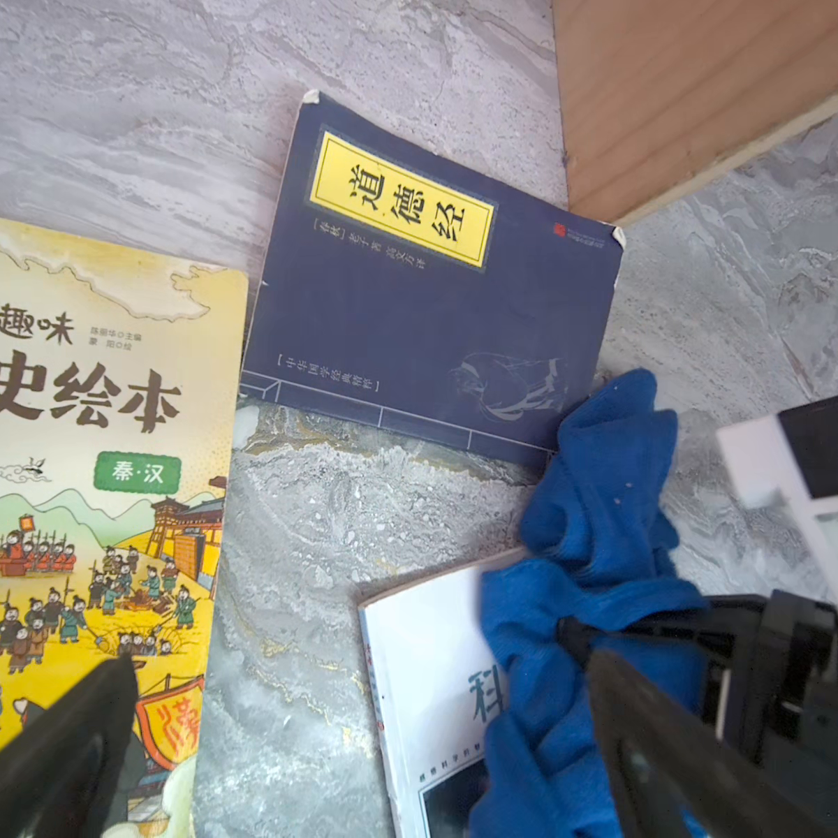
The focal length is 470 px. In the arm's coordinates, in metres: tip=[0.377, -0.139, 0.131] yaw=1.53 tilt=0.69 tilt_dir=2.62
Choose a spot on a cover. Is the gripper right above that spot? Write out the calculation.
Cover: pixel (434, 673)
Spot straight below the gripper: (266, 570)
Error right in the picture ~ 0.080 m
Error up in the picture ~ -0.049 m
Picture right, in the arm's axes = (cos(yaw), sin(yaw)) = (cos(1.53), sin(1.53)) = (0.041, 0.999)
Picture up, in the arm's axes = (-sin(yaw), cos(yaw)) = (-0.999, 0.041)
Move = error right * picture right + error up * picture up = 0.080 * (0.041, 0.999) + (-0.049) * (-0.999, 0.041) = (0.052, 0.078) m
New position = tip + move = (0.377, -0.139) + (0.052, 0.078) = (0.429, -0.061) m
Length of the move = sqrt(0.052**2 + 0.078**2) = 0.094 m
Lined up (within 0.02 m)? 0.094 >= 0.02, so no
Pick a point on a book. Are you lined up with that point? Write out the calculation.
Book: pixel (434, 295)
Spot straight below the gripper: (266, 570)
Error right in the picture ~ 0.077 m
Error up in the picture ~ 0.121 m
Picture right, in the arm's axes = (cos(yaw), sin(yaw)) = (cos(1.53), sin(1.53)) = (0.041, 0.999)
Picture up, in the arm's axes = (-sin(yaw), cos(yaw)) = (-0.999, 0.041)
Move = error right * picture right + error up * picture up = 0.077 * (0.041, 0.999) + 0.121 * (-0.999, 0.041) = (-0.118, 0.082) m
New position = tip + move = (0.377, -0.139) + (-0.118, 0.082) = (0.259, -0.057) m
Length of the move = sqrt((-0.118)**2 + 0.082**2) = 0.144 m
Lined up (within 0.02 m)? 0.144 >= 0.02, so no
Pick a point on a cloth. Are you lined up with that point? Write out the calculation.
Cloth: pixel (598, 533)
Spot straight below the gripper: (266, 570)
Error right in the picture ~ 0.143 m
Error up in the picture ~ 0.014 m
Picture right, in the arm's axes = (cos(yaw), sin(yaw)) = (cos(1.53), sin(1.53)) = (0.041, 0.999)
Picture up, in the arm's axes = (-sin(yaw), cos(yaw)) = (-0.999, 0.041)
Move = error right * picture right + error up * picture up = 0.143 * (0.041, 0.999) + 0.014 * (-0.999, 0.041) = (-0.008, 0.143) m
New position = tip + move = (0.377, -0.139) + (-0.008, 0.143) = (0.369, 0.004) m
Length of the move = sqrt((-0.008)**2 + 0.143**2) = 0.143 m
Lined up (within 0.02 m)? 0.143 >= 0.02, so no
